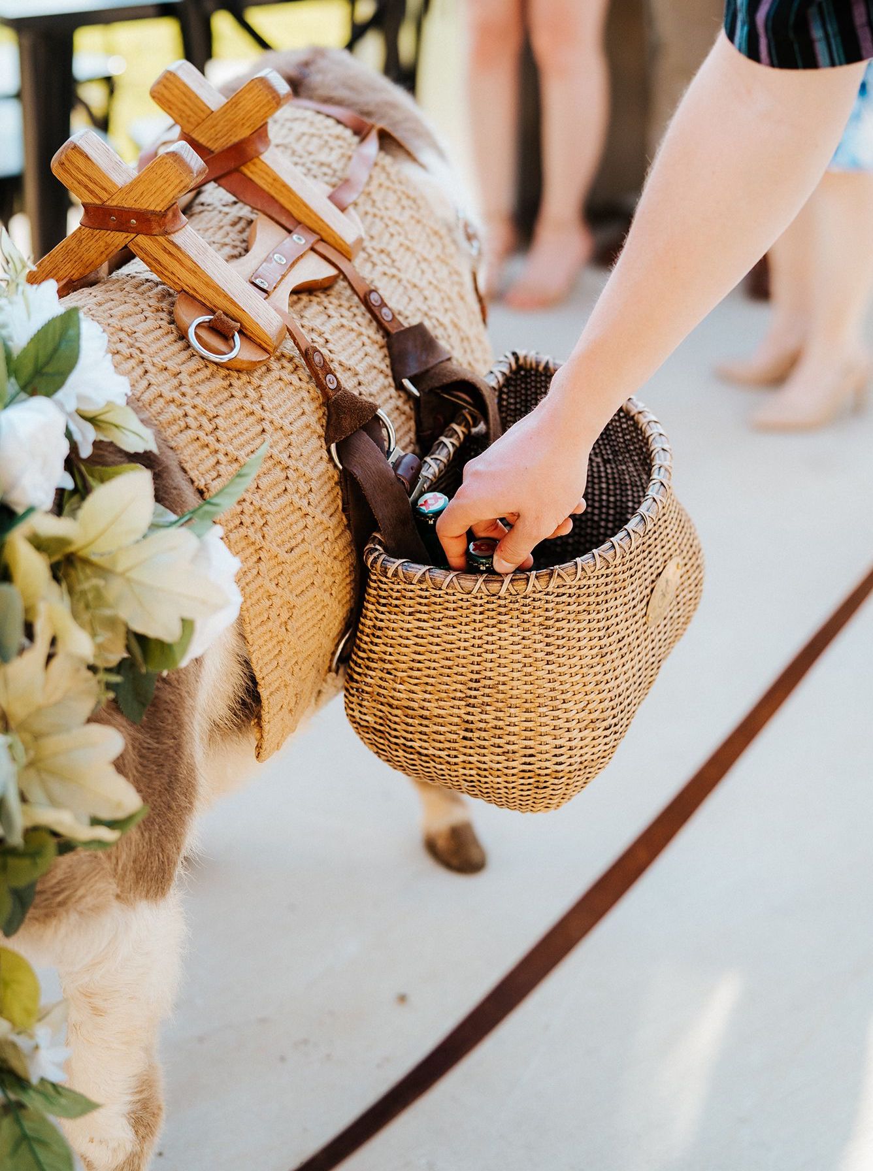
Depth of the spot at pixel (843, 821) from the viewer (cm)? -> 186.8cm, roughly.
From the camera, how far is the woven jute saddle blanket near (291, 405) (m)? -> Roughly 1.306m from the viewpoint.
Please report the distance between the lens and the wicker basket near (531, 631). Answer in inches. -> I'd estimate 50.8in.
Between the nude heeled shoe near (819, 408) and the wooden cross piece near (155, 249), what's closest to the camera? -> It looks like the wooden cross piece is nearer.
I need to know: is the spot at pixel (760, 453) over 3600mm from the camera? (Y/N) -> N.
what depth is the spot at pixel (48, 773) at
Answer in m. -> Estimated at 1.018m.
